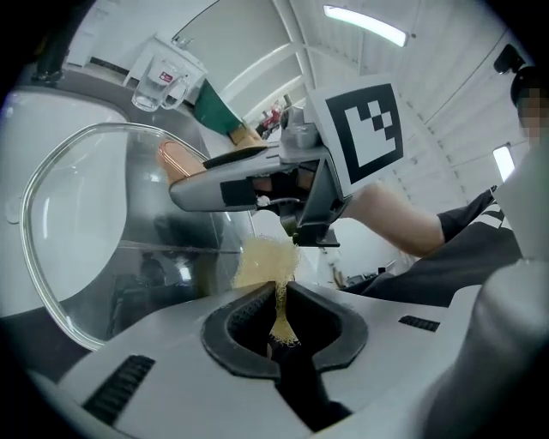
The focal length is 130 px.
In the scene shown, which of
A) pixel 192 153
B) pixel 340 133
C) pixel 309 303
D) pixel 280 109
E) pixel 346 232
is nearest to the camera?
pixel 309 303

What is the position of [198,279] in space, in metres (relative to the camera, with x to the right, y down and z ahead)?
(-0.088, 0.066, 0.121)

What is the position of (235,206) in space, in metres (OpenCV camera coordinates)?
(-0.038, -0.011, 0.111)

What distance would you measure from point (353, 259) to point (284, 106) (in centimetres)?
572.4

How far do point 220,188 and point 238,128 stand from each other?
3.434m

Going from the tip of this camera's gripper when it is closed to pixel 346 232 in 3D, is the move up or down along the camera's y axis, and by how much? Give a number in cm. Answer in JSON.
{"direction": "down", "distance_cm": 45.7}

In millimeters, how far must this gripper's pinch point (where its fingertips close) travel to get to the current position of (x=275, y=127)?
4325

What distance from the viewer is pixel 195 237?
144 mm

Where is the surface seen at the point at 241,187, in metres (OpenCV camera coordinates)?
(-0.031, -0.026, 0.104)

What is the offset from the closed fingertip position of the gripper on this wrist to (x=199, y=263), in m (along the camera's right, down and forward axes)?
(-0.100, -0.002, 0.022)

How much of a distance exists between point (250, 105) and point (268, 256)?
4.108 metres

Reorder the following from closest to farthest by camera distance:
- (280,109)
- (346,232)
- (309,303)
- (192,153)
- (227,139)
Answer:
(309,303)
(192,153)
(227,139)
(280,109)
(346,232)

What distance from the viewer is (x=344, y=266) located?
14.652 ft

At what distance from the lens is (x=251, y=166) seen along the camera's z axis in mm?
101

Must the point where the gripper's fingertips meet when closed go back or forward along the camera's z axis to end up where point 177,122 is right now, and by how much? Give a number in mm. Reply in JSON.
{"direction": "forward", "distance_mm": 114}

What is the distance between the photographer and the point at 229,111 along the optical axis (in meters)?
2.035

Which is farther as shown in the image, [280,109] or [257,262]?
[280,109]

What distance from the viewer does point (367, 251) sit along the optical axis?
13.729ft

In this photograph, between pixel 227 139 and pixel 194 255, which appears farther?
pixel 227 139

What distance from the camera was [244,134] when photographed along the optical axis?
8.695ft

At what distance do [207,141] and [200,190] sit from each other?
2440 mm

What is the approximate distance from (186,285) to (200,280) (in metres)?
0.017

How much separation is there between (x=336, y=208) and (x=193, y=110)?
3.286 metres

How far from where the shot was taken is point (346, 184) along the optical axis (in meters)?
0.097

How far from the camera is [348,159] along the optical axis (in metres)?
0.094

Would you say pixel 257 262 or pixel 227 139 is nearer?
pixel 257 262

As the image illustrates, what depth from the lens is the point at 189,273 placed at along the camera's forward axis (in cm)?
11.5
